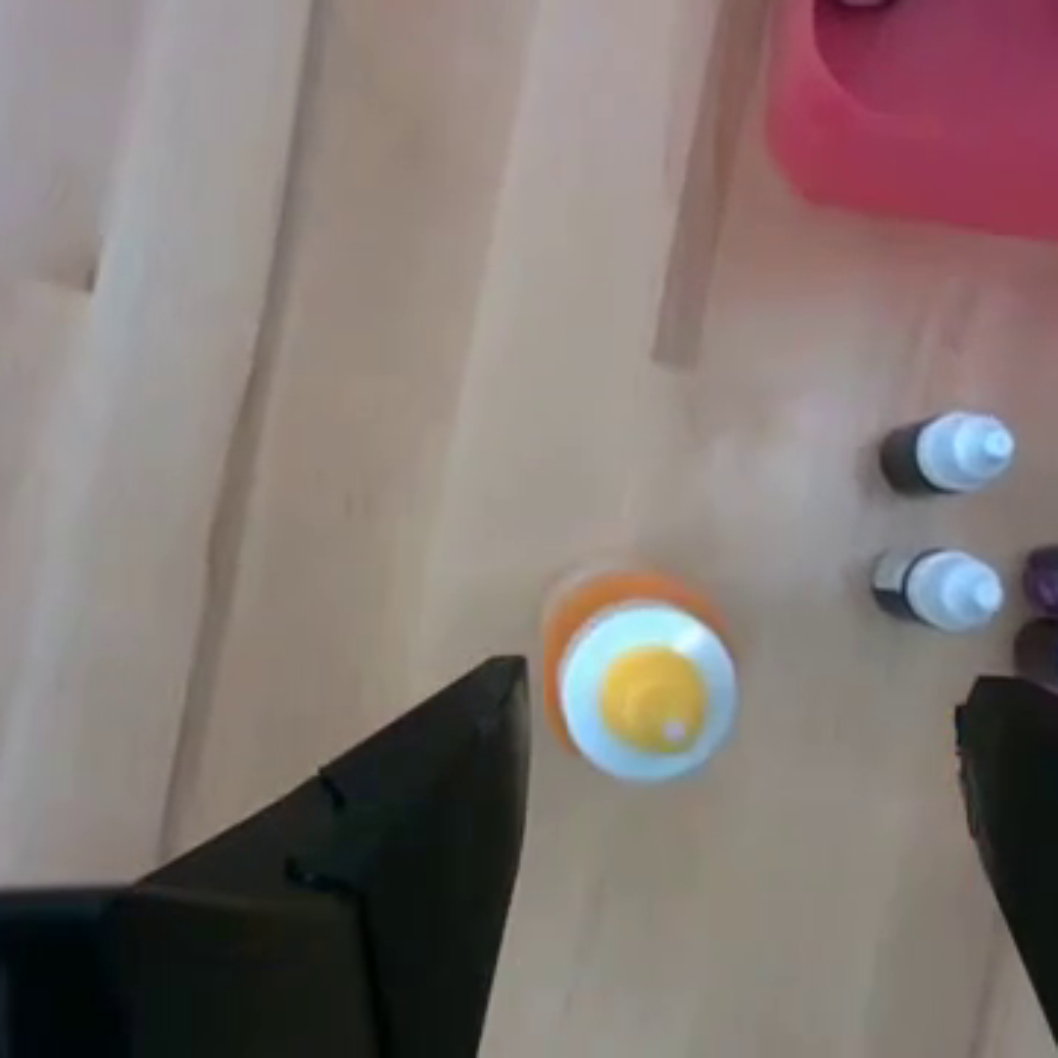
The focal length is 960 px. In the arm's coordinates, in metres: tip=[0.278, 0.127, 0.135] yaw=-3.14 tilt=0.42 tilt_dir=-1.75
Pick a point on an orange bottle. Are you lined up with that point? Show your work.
Orange bottle: at (645, 677)
Spot straight below the gripper: (721, 679)
Offset right in the image ~ -0.011 m
Offset up in the image ~ 0.000 m
Image right, in the arm's axes = (cos(yaw), sin(yaw)) = (cos(-3.14), sin(-3.14)) = (-1.000, -0.002)
Image up, in the arm's axes = (-sin(yaw), cos(yaw)) = (0.002, -1.000)
Move = offset right * image right + offset up * image up = -0.011 * (-1.000, -0.002) + 0.000 * (0.002, -1.000) = (0.011, 0.000) m
Target = tip + move = (0.278, 0.127) + (0.011, 0.000) = (0.289, 0.127) m
Length of the move = sqrt(0.011**2 + 0.000**2) = 0.011 m
Lined up (within 0.02 m)? 0.011 < 0.02, so yes
